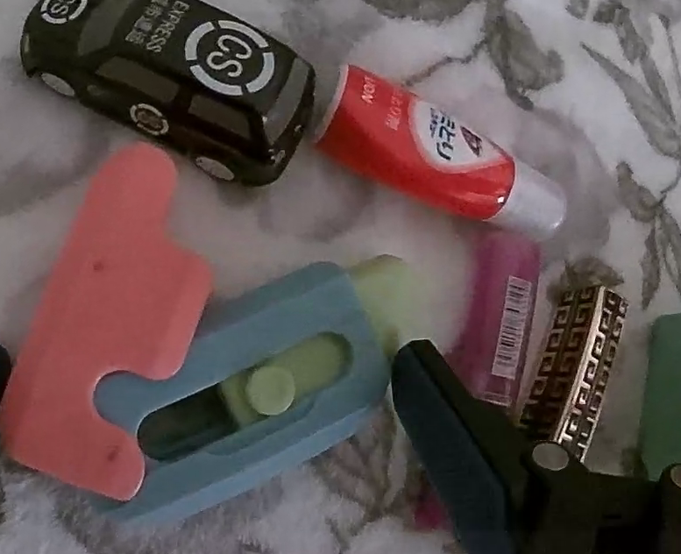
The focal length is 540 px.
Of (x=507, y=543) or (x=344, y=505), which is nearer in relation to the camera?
(x=507, y=543)

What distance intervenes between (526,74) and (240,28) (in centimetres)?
10.3

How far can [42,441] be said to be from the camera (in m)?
0.086

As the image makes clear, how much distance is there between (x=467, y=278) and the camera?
0.146 meters

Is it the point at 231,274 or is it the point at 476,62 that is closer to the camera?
the point at 231,274

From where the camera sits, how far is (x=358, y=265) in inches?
5.23

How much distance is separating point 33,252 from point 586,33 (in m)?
0.203

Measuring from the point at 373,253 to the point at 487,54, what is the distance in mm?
76

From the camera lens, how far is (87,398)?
0.091 m

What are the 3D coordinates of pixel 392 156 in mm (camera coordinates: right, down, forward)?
(12, -27, 122)

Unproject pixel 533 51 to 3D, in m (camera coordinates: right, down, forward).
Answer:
(0.070, -0.072, 0.165)

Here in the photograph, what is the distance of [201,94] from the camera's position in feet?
0.328

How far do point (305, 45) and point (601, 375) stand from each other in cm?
12.2

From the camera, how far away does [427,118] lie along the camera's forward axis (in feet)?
0.411

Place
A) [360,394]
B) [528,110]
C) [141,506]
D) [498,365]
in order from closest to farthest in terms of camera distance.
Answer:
[141,506] → [360,394] → [498,365] → [528,110]

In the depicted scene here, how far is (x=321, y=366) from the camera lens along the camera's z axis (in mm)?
114

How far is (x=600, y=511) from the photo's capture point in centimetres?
7.3

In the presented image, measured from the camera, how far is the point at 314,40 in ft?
0.437

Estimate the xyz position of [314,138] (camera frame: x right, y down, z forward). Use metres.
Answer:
(-0.006, -0.033, 0.125)

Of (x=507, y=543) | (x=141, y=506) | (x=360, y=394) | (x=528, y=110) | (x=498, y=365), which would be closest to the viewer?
(x=507, y=543)

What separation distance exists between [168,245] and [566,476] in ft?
0.275

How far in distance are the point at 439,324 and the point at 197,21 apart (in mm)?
95

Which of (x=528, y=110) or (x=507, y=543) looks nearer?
(x=507, y=543)
